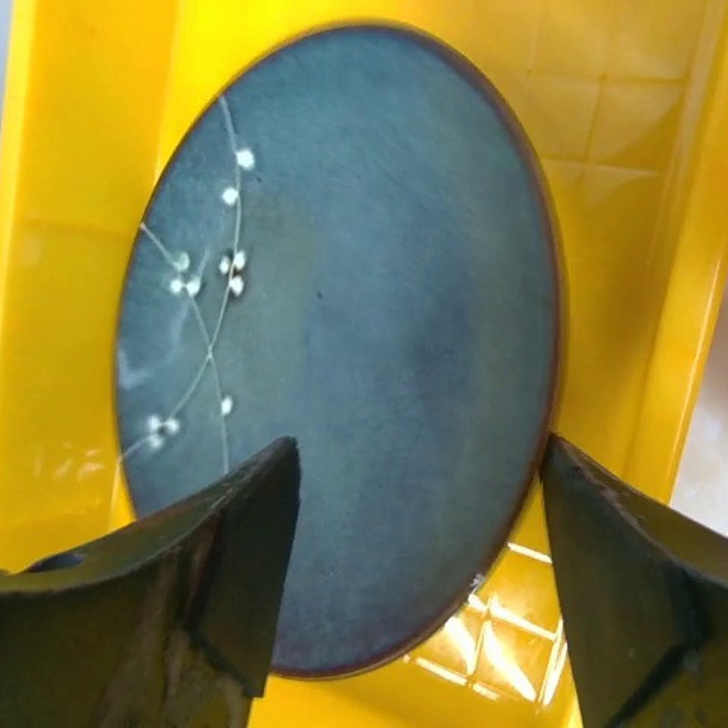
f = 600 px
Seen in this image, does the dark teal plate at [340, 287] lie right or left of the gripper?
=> left
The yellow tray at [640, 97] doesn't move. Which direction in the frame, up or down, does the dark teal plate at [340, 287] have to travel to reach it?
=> up
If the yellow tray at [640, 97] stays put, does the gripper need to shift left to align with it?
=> no
